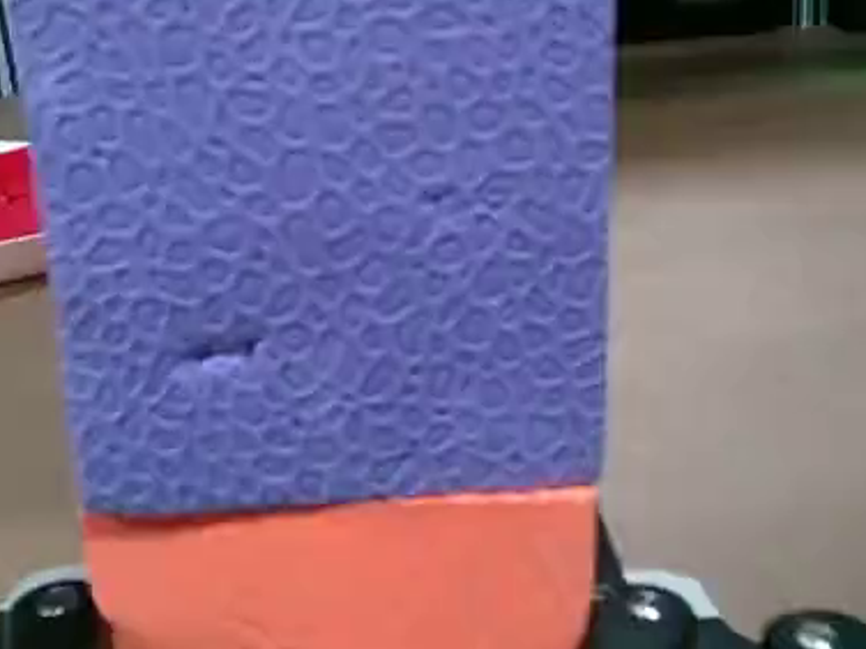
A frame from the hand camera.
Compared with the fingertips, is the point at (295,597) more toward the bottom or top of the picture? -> The point at (295,597) is nearer the bottom of the picture than the fingertips.
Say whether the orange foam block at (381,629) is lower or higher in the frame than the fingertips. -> The orange foam block at (381,629) is lower in the frame.
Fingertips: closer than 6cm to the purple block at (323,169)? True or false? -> false
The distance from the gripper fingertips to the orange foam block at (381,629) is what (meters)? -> I'd put it at 0.051m.
